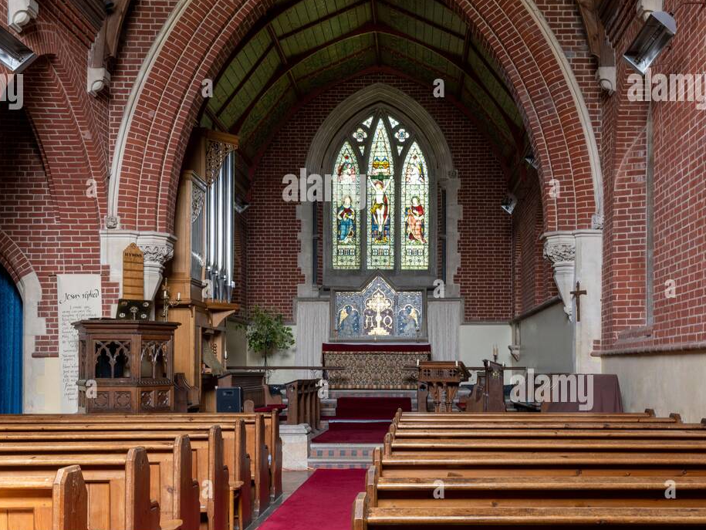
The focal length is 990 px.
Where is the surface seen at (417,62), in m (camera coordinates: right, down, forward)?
(1.21, -3.80, 18.56)

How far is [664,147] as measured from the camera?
8.93 metres

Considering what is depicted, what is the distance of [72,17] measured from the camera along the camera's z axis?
10.1 m

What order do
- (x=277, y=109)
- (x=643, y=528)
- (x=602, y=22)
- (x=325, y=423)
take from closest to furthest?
(x=643, y=528), (x=602, y=22), (x=325, y=423), (x=277, y=109)

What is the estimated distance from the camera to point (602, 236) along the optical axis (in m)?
11.1

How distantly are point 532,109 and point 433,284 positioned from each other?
8455 millimetres

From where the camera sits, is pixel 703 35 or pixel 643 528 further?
pixel 703 35

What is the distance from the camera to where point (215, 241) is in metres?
14.7

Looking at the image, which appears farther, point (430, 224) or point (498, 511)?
point (430, 224)

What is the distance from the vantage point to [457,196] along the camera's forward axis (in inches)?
773

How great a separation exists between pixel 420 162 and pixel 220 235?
6.32 m

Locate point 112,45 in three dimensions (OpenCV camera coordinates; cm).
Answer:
(-274, -250, 1114)

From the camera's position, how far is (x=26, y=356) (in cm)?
1127

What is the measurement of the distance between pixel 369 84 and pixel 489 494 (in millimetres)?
17010

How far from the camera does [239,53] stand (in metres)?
15.2

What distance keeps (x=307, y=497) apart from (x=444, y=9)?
349 inches

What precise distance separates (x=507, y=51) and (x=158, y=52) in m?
4.08

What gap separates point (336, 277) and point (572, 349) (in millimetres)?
8985

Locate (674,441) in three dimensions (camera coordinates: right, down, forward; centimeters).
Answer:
(162, 89, 509)

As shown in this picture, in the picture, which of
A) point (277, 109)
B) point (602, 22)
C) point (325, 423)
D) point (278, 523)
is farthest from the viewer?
point (277, 109)

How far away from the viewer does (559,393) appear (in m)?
10.3

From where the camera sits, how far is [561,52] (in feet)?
37.1
